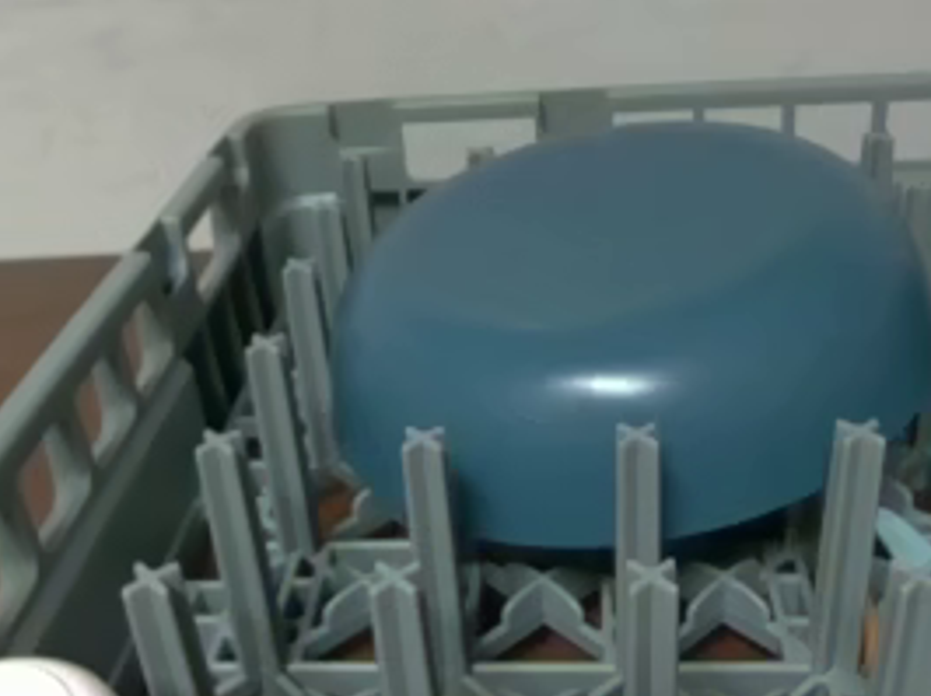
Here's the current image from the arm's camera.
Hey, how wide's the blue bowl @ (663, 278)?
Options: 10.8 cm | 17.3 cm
17.3 cm
